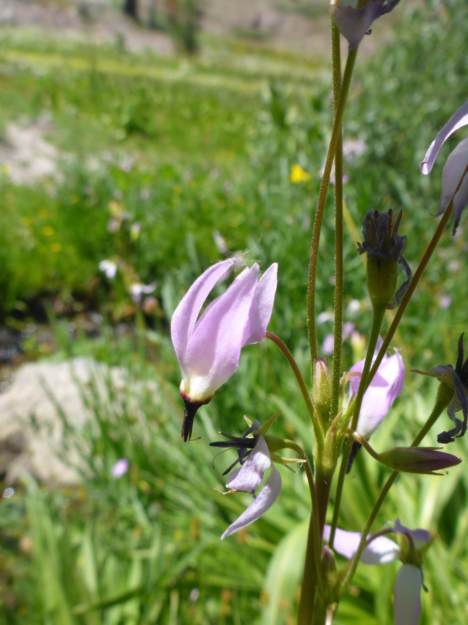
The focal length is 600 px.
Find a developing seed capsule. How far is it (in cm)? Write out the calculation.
Location: (384, 257)
Edge pixels: (379, 211), (387, 307)
Span in the image = √((387 - 379)² + (307 - 211)²) = 96 px
Real span ≈ 1.3 cm
Distance = focal length × real span / span in the image = 600 × 1.3 / 96 = 8.1 cm
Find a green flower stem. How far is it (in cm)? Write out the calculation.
Location: (336, 229)
Edge pixels: (333, 23), (336, 411)
Span in the image = √((336 - 333)² + (411 - 23)²) = 388 px
Real span ≈ 5.3 cm
Distance = focal length × real span / span in the image = 600 × 5.3 / 388 = 8.2 cm
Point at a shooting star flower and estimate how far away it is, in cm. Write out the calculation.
Location: (219, 330)
Edge pixels: (183, 437), (255, 264)
Span in the image = √((255 - 183)² + (437 - 264)²) = 187 px
Real span ≈ 2.5 cm
Distance = focal length × real span / span in the image = 600 × 2.5 / 187 = 8.0 cm
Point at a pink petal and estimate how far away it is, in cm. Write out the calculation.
Location: (218, 338)
Edge pixels: (191, 398), (254, 264)
Span in the image = √((254 - 191)² + (398 - 264)²) = 148 px
Real span ≈ 1.9 cm
Distance = focal length × real span / span in the image = 600 × 1.9 / 148 = 7.7 cm
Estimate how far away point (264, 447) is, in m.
0.082
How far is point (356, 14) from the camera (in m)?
0.072
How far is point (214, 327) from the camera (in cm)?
7.9
